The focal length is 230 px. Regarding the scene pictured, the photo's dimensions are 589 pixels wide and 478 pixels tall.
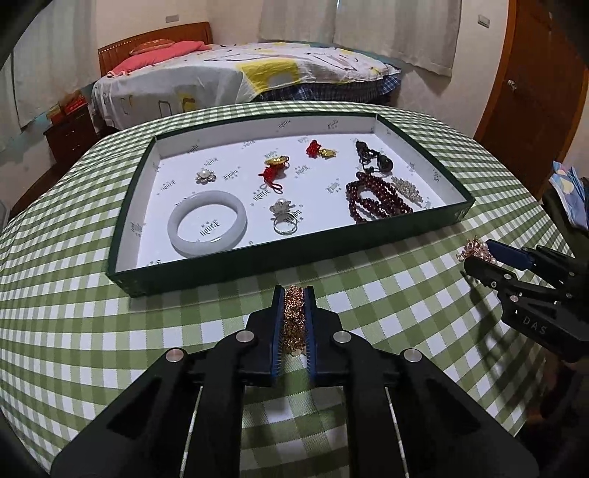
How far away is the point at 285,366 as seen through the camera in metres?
0.119

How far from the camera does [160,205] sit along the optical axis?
19.8 cm

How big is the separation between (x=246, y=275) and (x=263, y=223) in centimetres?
5.1

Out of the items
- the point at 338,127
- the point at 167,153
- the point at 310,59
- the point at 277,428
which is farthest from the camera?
the point at 310,59

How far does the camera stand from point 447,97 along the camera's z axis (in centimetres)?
113.2

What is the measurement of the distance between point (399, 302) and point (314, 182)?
0.143 m

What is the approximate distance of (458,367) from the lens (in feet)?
0.369

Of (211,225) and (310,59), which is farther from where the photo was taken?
(310,59)

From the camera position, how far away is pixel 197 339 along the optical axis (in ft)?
0.411

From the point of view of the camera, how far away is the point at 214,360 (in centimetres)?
6.2

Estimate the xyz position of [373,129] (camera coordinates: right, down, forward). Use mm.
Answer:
(126, -172, 320)

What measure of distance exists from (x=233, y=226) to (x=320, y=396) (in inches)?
5.41

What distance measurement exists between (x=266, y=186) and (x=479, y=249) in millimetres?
218

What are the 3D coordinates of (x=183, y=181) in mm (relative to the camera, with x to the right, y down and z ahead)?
(-122, -61, 222)

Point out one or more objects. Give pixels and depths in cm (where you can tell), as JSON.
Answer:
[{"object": "tray", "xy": [258, 265], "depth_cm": 14.8}, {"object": "desk", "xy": [405, 294], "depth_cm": 15.2}, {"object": "gold chain", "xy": [295, 316]}]

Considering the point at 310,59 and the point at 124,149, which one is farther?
the point at 310,59

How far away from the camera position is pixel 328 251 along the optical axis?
0.161 metres

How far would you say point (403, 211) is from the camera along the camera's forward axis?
0.199 m
